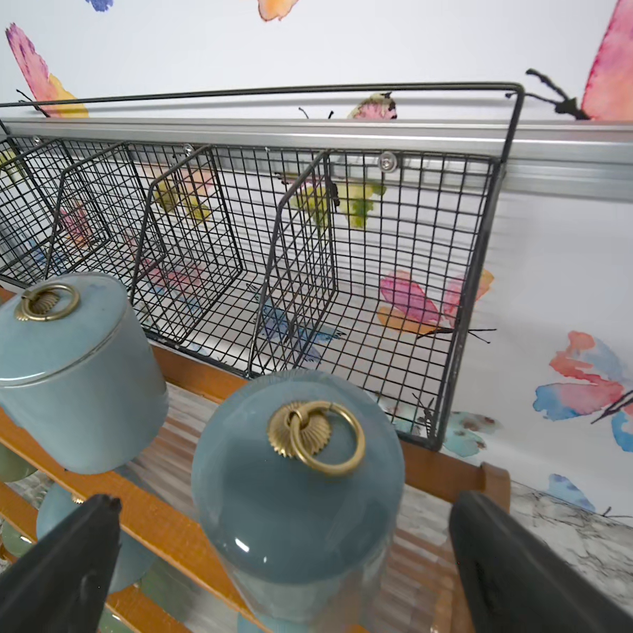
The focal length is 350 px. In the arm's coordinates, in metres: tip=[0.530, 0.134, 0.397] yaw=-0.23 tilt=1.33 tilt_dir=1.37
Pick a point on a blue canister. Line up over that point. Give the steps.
Blue canister: at (316, 482)
Where the gripper would land: (299, 544)
Gap right in the image: about 0.006 m
Gap up in the image: about 0.014 m
Image right, in the arm's axes = (cos(yaw), sin(yaw)) = (cos(-0.23), sin(-0.23)) = (0.974, -0.228)
Image up, in the arm's axes = (-sin(yaw), cos(yaw)) = (0.228, 0.974)
Move = gap right * image right + gap up * image up = 0.006 * (0.974, -0.228) + 0.014 * (0.228, 0.974) = (0.009, 0.012) m
Target = tip + move = (0.530, 0.134) + (0.009, 0.012) = (0.539, 0.146) m
Length of the move = sqrt(0.009^2 + 0.012^2) = 0.015 m
Lined up already (within 0.02 m)? 0.015 < 0.02, so yes
